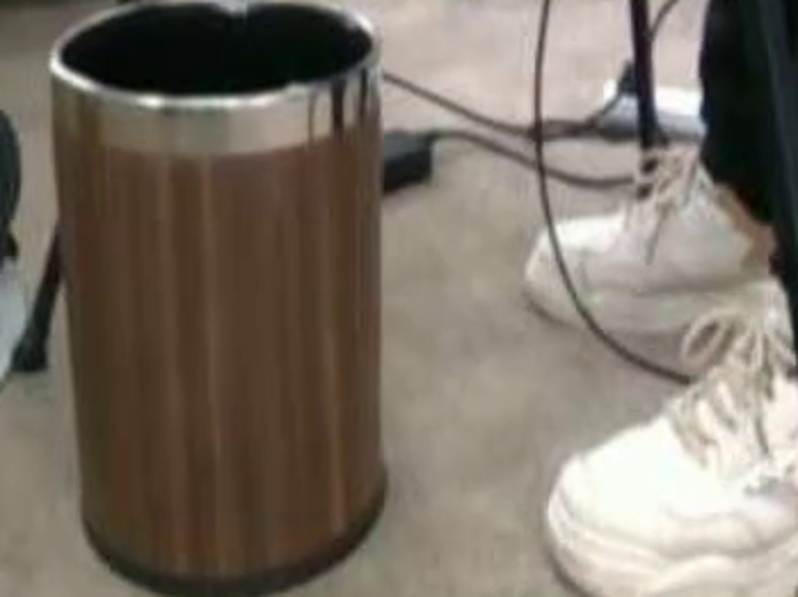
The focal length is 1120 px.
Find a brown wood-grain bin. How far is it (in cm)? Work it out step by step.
Position in the image: (220, 291)
Endpoints: (67, 297), (380, 293)
Span in pixels = √((380 − 67)² + (297 − 293)²) = 313 px
Real span ≈ 19.7 cm
Depth = focal length × real span / span in pixels = 1120 × 19.7 / 313 = 70.5 cm
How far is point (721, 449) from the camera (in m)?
0.692
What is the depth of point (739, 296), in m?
0.934
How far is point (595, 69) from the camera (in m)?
1.564
